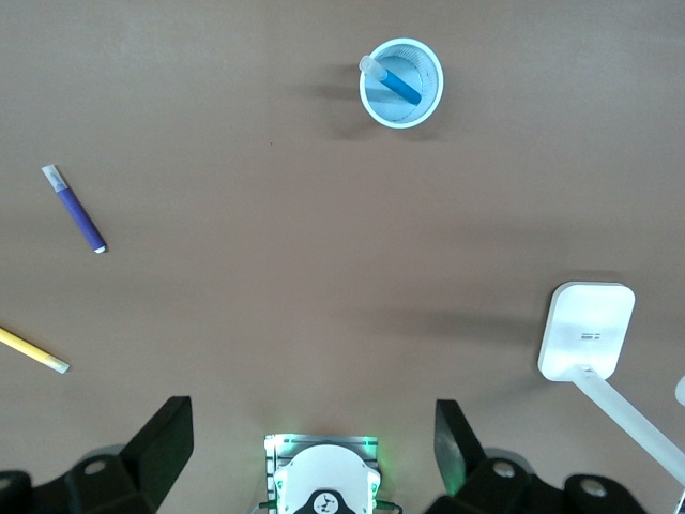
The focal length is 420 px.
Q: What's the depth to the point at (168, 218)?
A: around 59 cm
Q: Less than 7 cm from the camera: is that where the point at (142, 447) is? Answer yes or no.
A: no
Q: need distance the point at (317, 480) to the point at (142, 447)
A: around 62 cm
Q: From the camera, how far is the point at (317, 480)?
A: around 65 cm
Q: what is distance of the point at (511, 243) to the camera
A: around 60 cm
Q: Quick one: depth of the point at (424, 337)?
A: around 65 cm
